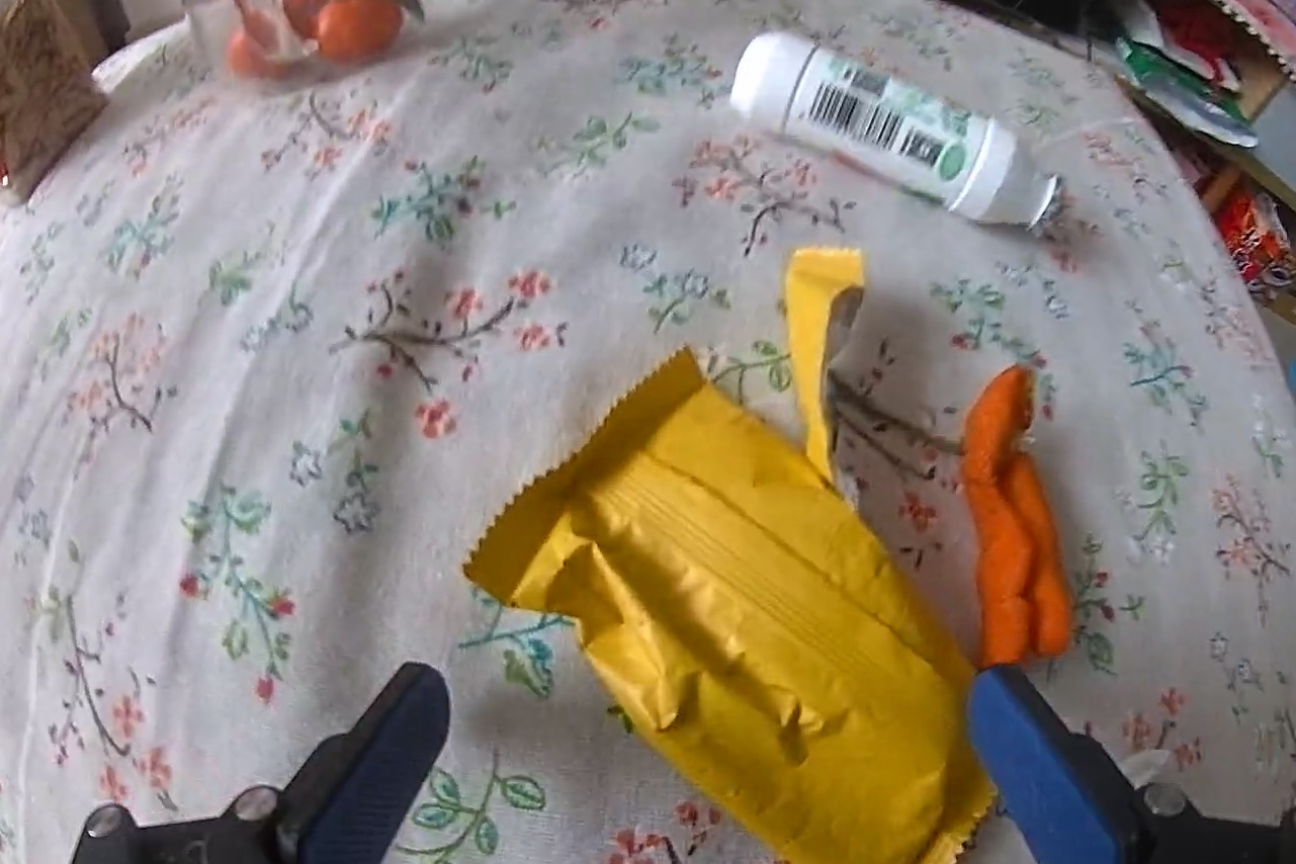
If a wiper moved rightward across the whole photo, which would it pass later, the yellow snack wrapper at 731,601 or the white bottle at 957,158?
=> the white bottle
If the items were numbered upward starting from the bottom of the picture, which of the white bottle at 957,158 or the yellow snack wrapper gets the larger number?
=> the white bottle
In OpenGL-style texture coordinates with v = 0 at the bottom of the image, which has the smaller v, the yellow snack wrapper or the white bottle at 957,158?
=> the yellow snack wrapper
Pushing the white bottle at 957,158 over toward the yellow snack wrapper: right or left, camera view?
=> left
